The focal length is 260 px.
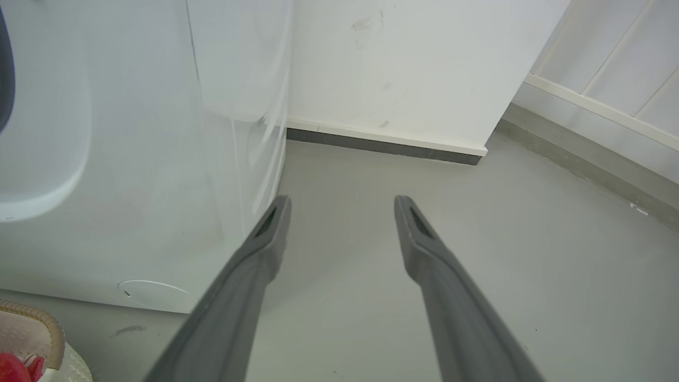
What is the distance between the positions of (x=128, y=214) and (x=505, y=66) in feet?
3.00

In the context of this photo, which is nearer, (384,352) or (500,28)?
(384,352)

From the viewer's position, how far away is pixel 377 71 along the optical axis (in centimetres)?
75.7

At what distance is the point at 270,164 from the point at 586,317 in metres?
0.78

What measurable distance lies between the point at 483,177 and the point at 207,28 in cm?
94.8

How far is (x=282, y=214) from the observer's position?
3.95 inches

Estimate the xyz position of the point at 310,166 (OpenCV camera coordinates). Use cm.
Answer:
(-8.6, -6.8, 81.3)

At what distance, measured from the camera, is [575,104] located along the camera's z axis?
1.10m

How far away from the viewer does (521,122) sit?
3.852 ft

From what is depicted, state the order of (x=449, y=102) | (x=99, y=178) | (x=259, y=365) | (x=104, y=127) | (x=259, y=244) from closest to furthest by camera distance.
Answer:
(x=259, y=244)
(x=104, y=127)
(x=99, y=178)
(x=259, y=365)
(x=449, y=102)

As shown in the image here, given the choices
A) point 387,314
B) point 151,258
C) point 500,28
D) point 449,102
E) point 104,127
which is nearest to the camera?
point 104,127

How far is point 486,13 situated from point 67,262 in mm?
962

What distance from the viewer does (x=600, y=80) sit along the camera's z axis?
3.355 ft

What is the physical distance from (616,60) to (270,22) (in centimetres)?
136.3

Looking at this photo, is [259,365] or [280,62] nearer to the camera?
[259,365]

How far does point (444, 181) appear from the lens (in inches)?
33.55

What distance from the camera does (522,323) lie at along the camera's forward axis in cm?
52.7

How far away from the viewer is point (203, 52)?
16.7 cm

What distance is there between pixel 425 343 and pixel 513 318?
212mm

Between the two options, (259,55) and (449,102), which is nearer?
(259,55)

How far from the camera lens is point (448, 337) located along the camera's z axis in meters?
0.07

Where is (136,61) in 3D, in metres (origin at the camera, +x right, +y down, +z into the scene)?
(-0.122, -0.077, 0.154)

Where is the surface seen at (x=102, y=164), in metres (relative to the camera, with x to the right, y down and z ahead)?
(-0.192, -0.019, 0.208)
